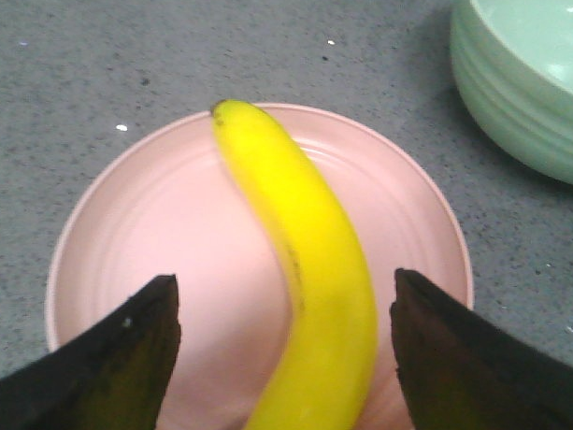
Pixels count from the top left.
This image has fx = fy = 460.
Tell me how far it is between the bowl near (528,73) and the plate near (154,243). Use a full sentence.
A straight line from the bowl near (528,73) to the plate near (154,243) would be 7.8 in long.

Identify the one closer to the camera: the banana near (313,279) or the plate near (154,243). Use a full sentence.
When the banana near (313,279) and the plate near (154,243) are compared by distance to the camera, the closer is the banana.

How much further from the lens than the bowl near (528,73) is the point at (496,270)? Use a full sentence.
Along the optical axis, the point at (496,270) is offset behind the bowl near (528,73) by 2.2 in.

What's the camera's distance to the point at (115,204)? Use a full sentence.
Relative to the camera, the point at (115,204) sits at a depth of 9.7 in.

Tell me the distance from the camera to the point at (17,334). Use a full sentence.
The point at (17,334) appears at a camera distance of 8.8 in.

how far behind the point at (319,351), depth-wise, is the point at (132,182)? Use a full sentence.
Measured from the camera, the point at (132,182) sits behind the point at (319,351) by 2.9 in.

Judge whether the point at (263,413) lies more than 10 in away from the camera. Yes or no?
no

